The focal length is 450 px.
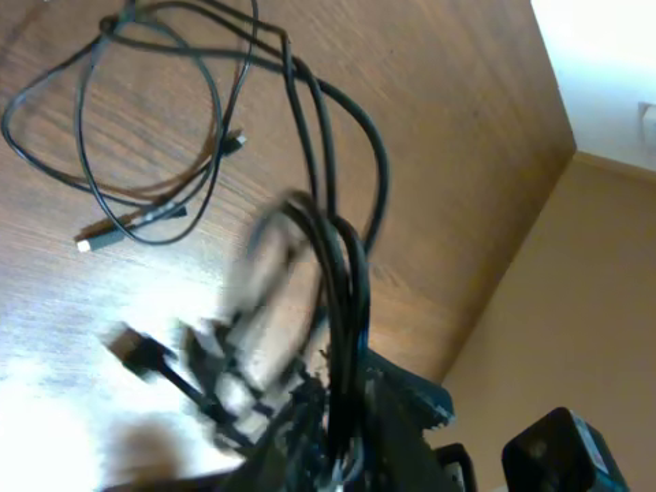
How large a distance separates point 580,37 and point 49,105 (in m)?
0.630

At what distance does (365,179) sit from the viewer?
19.74 inches

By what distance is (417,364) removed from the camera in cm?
80.7

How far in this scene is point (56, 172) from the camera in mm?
301

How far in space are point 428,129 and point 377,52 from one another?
13.5cm

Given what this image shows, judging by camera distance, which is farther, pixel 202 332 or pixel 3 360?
pixel 202 332

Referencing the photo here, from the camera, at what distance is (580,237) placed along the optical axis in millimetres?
861

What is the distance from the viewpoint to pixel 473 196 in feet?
2.236

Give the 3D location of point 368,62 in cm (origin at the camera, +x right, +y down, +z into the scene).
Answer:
(4.0, -18.1, 43.4)

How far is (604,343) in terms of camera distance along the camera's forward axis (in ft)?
2.596

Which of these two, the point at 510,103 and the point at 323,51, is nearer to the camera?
the point at 323,51

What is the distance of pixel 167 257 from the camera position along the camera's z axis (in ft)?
1.248

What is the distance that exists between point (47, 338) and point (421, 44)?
0.442m

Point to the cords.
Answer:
(325, 234)

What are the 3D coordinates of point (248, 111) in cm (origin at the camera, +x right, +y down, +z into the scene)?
(-6.5, -11.2, 37.2)

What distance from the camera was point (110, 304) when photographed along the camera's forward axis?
364 mm

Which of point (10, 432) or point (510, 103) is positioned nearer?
point (10, 432)

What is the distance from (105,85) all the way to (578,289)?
856mm
